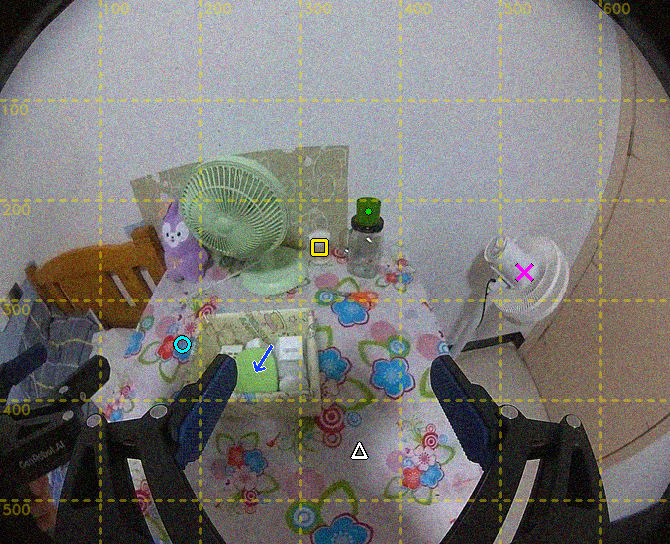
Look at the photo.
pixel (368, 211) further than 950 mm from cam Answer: No
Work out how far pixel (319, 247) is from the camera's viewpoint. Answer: 626 mm
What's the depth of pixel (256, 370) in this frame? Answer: 378 mm
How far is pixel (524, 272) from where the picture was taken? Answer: 589 mm
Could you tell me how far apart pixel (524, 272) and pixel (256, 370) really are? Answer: 719 mm
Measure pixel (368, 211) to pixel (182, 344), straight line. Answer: 485 mm
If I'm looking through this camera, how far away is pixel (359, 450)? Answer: 333 mm
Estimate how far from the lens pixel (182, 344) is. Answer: 477 mm
